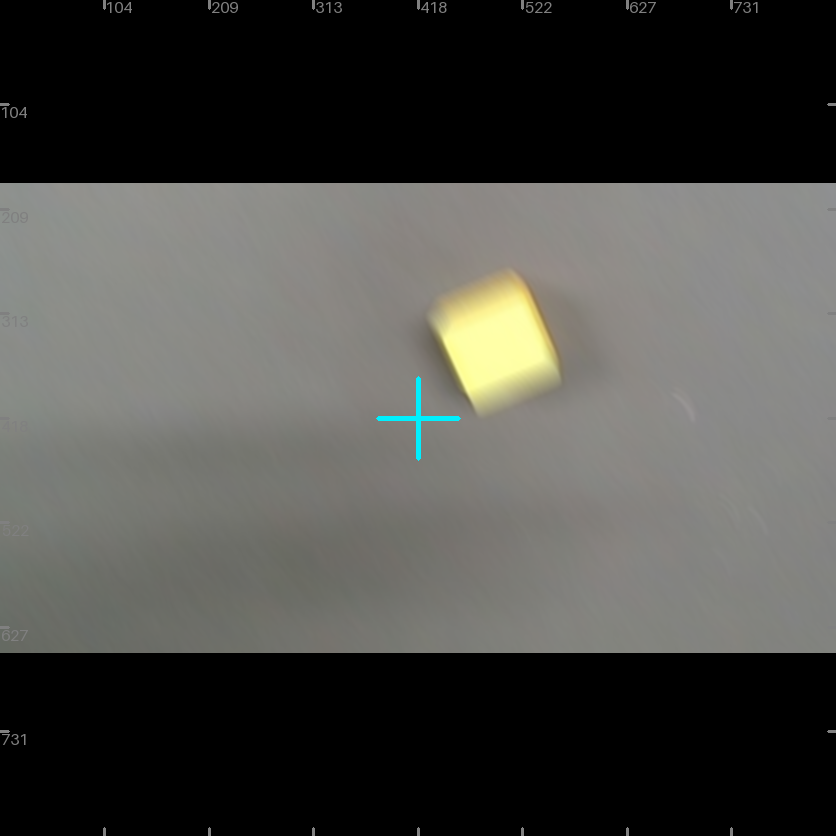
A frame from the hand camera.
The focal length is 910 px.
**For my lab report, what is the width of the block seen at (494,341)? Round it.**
2 inches

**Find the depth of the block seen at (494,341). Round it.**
19 inches

